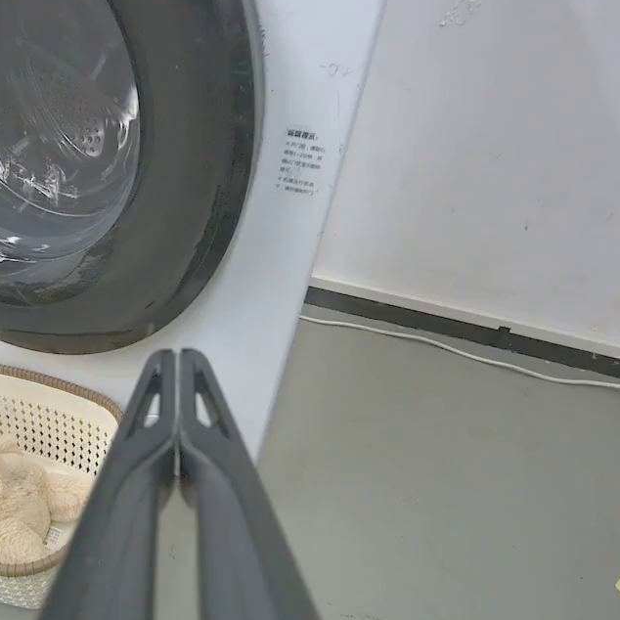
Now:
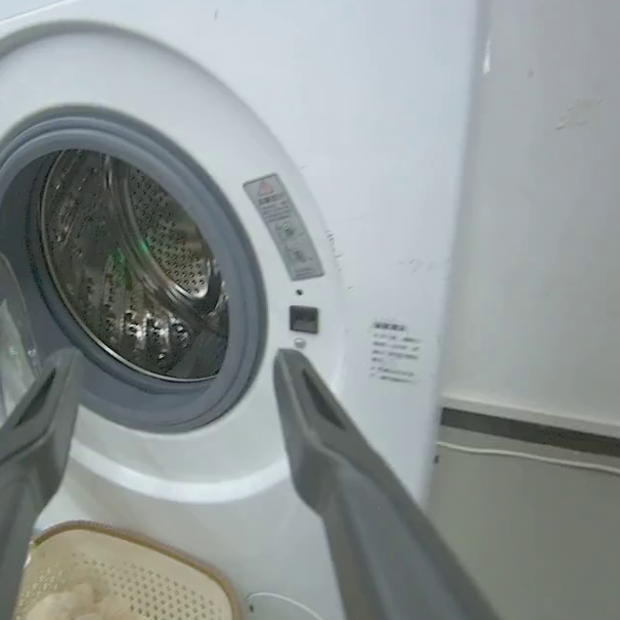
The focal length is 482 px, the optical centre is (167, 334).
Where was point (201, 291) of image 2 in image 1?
[96, 151]
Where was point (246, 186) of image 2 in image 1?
out of view
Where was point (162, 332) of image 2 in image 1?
[52, 190]
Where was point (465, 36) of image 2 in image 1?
out of view
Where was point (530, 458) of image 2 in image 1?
[367, 330]
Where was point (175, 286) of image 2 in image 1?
[67, 139]
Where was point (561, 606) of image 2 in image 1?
[379, 436]
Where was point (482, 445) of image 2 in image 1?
[331, 319]
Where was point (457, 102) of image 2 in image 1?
out of view
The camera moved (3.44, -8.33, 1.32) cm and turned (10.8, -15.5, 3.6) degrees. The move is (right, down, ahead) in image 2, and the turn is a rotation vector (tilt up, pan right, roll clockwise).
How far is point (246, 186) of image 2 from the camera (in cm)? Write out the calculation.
In image 1: out of view, so can't triangulate
Estimated depth: about 34.3 cm
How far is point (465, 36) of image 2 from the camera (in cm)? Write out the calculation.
In image 1: out of view, so can't triangulate
Estimated depth: about 23.0 cm
